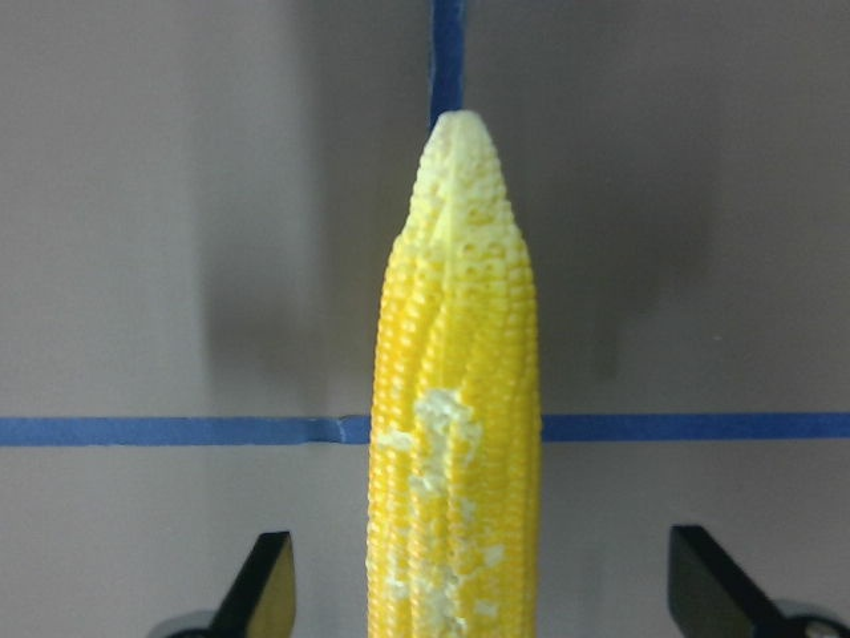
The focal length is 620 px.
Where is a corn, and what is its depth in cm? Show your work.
Pixel: (458, 400)
Opposite edges: (374, 372), (538, 377)
Apparent span = sqrt((538 - 374)^2 + (377 - 372)^2) = 164 px
Real span ≈ 4.3 cm
Distance from the camera = focal length * real span / apparent span = 620 * 4.3 / 164 = 16.3 cm
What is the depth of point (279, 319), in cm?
19.6
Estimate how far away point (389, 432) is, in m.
0.156
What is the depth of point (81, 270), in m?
0.189
